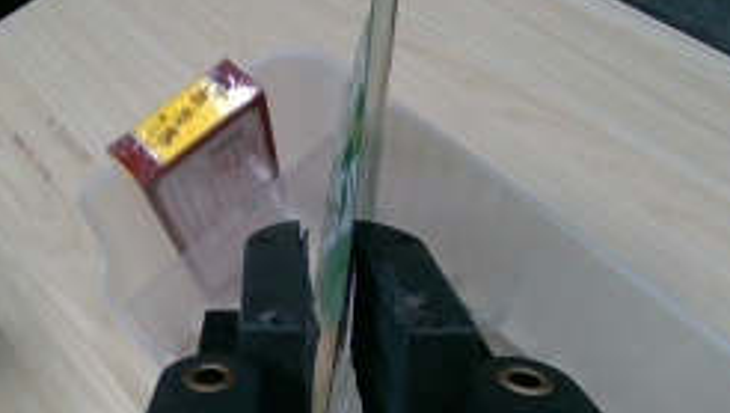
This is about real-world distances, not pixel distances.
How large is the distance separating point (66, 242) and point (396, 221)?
0.613 ft

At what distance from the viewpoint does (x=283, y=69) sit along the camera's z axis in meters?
0.301

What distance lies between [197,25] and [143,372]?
24.6cm

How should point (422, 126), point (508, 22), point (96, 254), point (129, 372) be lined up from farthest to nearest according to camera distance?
point (508, 22) > point (96, 254) > point (129, 372) > point (422, 126)

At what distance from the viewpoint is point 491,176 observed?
0.844ft

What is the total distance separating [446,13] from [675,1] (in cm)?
114.0

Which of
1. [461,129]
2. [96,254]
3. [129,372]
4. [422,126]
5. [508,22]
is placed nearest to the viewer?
[422,126]

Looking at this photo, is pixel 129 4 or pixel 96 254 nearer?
pixel 96 254

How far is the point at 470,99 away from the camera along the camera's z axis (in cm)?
39.5

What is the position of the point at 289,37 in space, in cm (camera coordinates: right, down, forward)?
(-5.1, -11.2, 42.8)

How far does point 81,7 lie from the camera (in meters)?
0.454

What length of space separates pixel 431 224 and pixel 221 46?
0.678 ft

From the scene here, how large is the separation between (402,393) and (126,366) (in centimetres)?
27.4

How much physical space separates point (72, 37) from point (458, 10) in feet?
0.874

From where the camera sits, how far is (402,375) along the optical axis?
7.4 cm

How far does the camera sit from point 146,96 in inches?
15.97

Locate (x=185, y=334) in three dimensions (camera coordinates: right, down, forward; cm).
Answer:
(-9.0, 6.4, 31.1)

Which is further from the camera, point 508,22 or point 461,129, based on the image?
point 508,22

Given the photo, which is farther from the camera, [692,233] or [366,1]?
[366,1]

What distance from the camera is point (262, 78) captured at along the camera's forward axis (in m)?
0.303

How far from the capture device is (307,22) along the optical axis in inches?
17.12

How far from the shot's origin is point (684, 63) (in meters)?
0.405

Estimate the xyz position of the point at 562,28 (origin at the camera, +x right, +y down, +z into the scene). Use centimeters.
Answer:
(11.8, -10.9, 42.3)
